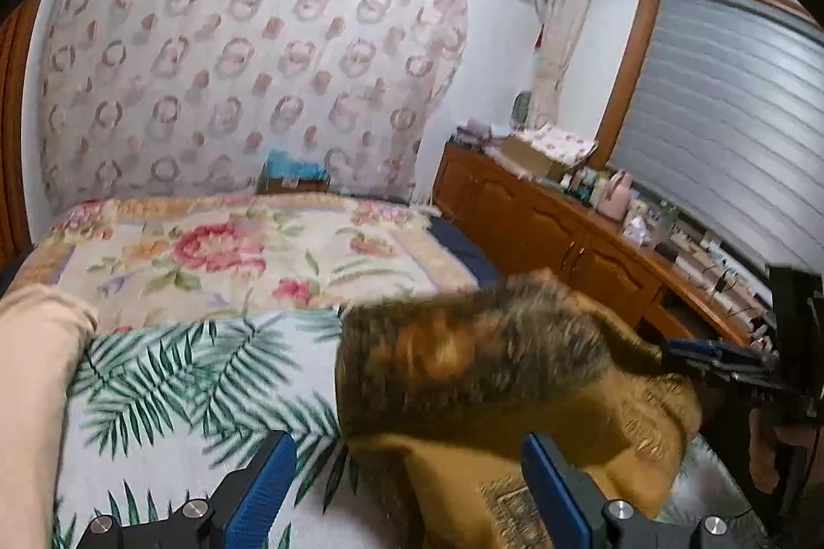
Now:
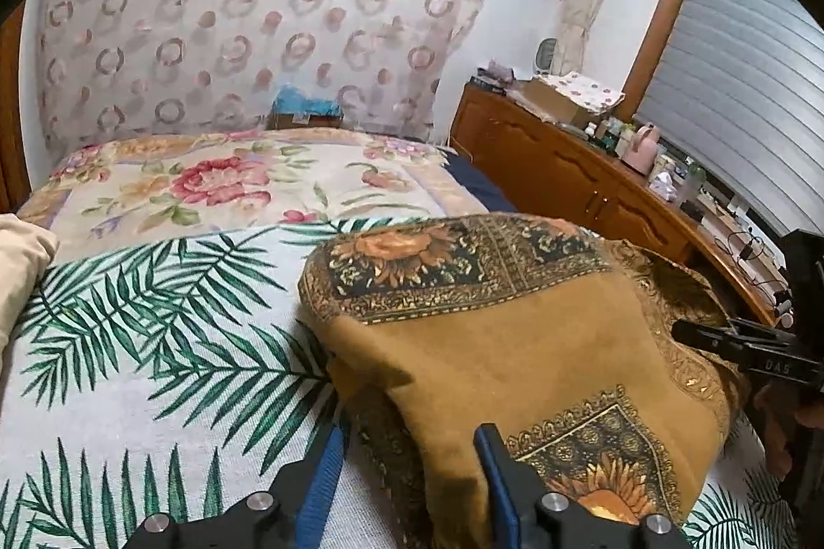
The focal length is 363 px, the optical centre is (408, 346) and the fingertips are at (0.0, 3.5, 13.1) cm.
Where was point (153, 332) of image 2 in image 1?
[199, 400]
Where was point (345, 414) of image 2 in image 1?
[353, 462]
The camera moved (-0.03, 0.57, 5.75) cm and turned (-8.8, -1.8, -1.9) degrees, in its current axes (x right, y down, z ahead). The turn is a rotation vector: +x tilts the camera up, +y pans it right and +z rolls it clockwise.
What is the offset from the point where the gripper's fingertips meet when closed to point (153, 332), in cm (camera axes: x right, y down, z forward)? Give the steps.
Match in image 1: (199, 400)
Lens distortion: too large to triangulate
Depth by eye: about 14.1 cm
Right of the camera: about -12.0 cm
Down from the camera: about -0.7 cm
From the fingertips = (right, down, depth) - fingertips = (-12.0, -0.7, 14.1) - (0.0, 3.5, 13.1) = (-12.0, -4.2, 1.0) cm
Would closing now pinch that exact spot? no
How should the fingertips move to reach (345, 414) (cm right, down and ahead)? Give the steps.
Match in image 1: (353, 462)
Lens distortion: too large to triangulate
Depth by eye: about 14.6 cm
Right of the camera = (x - centre x) * depth / focal length = (345 - 408) * 14.6 / 363 = -2.5 cm
Down from the camera = (y - centre y) * depth / focal length = (414 - 346) * 14.6 / 363 = 2.7 cm
From the fingertips = (right, down, depth) - fingertips = (-2.5, 2.7, 14.6) - (0.0, 3.5, 13.1) = (-2.5, -0.8, 1.5) cm
Would closing now pinch that exact spot? no
